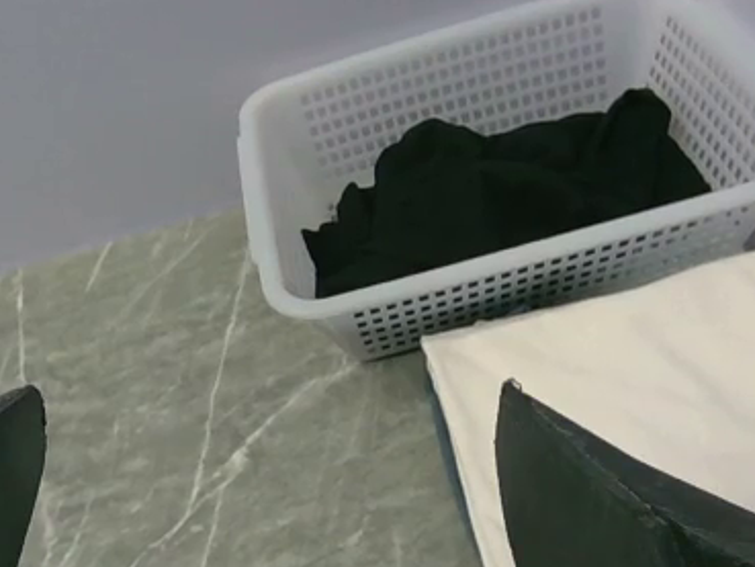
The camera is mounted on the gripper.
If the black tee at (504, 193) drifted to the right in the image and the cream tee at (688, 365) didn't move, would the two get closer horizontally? Yes
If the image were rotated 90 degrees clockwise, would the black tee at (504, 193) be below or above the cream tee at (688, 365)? Above
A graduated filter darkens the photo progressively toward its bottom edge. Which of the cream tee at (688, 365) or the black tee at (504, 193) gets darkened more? The cream tee
